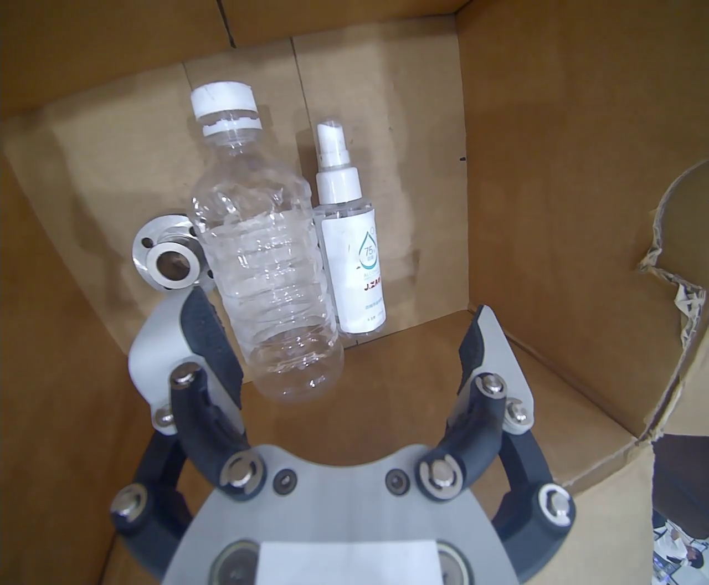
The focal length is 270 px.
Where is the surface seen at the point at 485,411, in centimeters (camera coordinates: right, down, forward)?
(3.9, 3.2, 7.2)

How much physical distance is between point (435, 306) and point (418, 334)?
1.18 inches

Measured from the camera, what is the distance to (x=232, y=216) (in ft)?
0.412

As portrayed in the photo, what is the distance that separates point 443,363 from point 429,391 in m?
0.028

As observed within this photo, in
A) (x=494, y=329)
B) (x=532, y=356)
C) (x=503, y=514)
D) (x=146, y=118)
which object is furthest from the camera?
(x=532, y=356)

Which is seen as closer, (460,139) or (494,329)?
(494,329)

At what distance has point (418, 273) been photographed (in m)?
0.225

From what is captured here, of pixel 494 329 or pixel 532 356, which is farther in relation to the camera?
pixel 532 356

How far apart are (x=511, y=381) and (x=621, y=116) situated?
0.121 meters

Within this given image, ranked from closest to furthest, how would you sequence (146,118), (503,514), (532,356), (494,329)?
(503,514)
(494,329)
(146,118)
(532,356)

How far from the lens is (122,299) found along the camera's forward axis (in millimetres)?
175

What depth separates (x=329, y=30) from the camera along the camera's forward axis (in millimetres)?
148

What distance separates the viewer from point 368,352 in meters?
0.227

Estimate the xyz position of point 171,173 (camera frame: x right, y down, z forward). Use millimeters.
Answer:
(-106, -74, 156)

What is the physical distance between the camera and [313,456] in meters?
0.161

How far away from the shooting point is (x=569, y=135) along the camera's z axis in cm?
12.2

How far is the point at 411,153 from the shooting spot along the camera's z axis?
187 mm

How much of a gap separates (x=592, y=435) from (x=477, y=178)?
0.583 feet

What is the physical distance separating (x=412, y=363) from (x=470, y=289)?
0.296 ft

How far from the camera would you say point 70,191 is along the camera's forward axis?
0.146 meters

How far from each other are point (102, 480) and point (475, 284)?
0.294 metres

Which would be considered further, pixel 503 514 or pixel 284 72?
pixel 284 72

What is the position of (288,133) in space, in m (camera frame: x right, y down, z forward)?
(-0.035, -0.101, 0.163)
